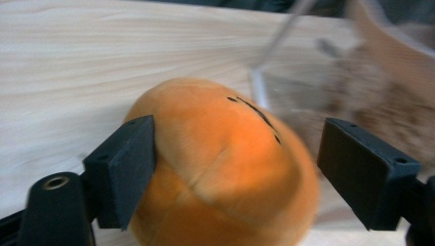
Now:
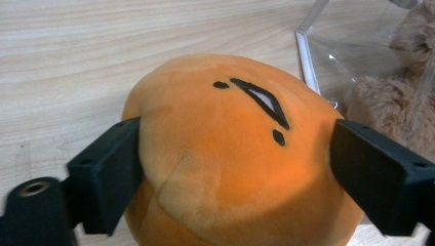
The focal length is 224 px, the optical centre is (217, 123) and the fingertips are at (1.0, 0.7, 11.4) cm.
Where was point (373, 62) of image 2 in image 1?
[309, 97]
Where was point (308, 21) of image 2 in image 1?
[260, 60]
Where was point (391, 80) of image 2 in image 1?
[320, 112]
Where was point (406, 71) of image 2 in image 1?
[330, 106]
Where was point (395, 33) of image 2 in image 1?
[324, 77]
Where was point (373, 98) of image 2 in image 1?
[308, 126]
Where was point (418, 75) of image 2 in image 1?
[338, 110]
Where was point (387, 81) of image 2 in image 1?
[318, 113]
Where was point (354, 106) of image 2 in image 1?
[297, 130]
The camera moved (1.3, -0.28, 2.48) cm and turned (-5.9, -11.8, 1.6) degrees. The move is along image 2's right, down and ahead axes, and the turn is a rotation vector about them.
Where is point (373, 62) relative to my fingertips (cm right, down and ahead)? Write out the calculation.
Match in image 1: (309, 97)
Lens distortion: small
Without the rotation = (309, 97) rotated by (5.9, 11.8, -1.6) degrees = (370, 65)
Shift in x = 370 - 373 = -3 px, too small to triangulate
Estimated depth: about 20.3 cm
Right of the camera: about 14.4 cm
Down from the camera: about -5.7 cm
Offset = (right, down, depth) - fingertips = (14.4, -5.7, 20.3) - (1.0, 0.7, 11.4) = (13.4, -6.4, 8.9) cm
Would the fingertips close on that exact spot? no
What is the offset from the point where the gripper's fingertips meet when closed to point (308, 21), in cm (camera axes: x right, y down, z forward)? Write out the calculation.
Match in image 1: (260, 60)
Lens distortion: small
Without the rotation = (260, 60) rotated by (5.9, 11.8, -1.6) degrees = (311, 27)
Shift in y = 27 - 21 = 6 px, too small to triangulate
Estimated depth: about 23.5 cm
Right of the camera: about 9.6 cm
Down from the camera: about -10.9 cm
Offset = (right, down, depth) - fingertips = (9.6, -10.9, 23.5) - (1.0, 0.7, 11.4) = (8.6, -11.6, 12.1) cm
Would the fingertips close on that exact spot? no
